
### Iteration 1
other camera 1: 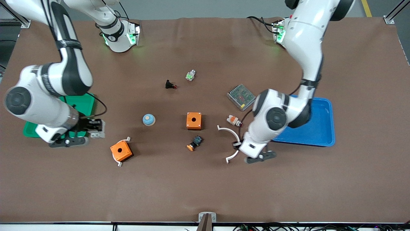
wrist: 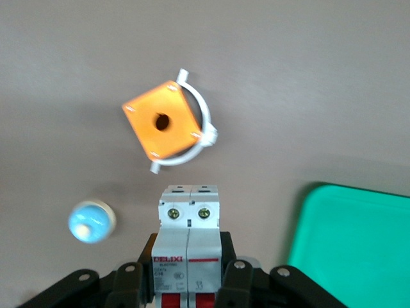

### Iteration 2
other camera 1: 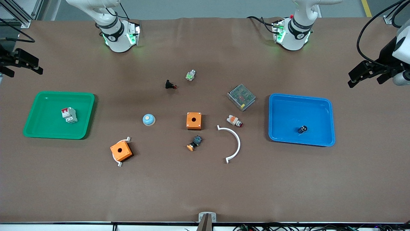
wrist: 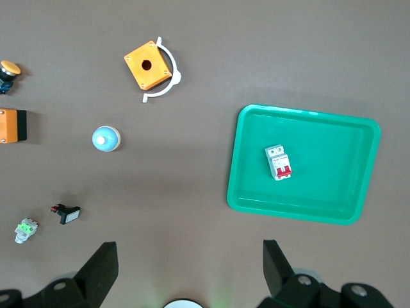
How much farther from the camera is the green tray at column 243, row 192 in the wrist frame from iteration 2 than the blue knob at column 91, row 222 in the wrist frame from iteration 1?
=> 26.8 cm
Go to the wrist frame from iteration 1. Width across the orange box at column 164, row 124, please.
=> 7.5 cm
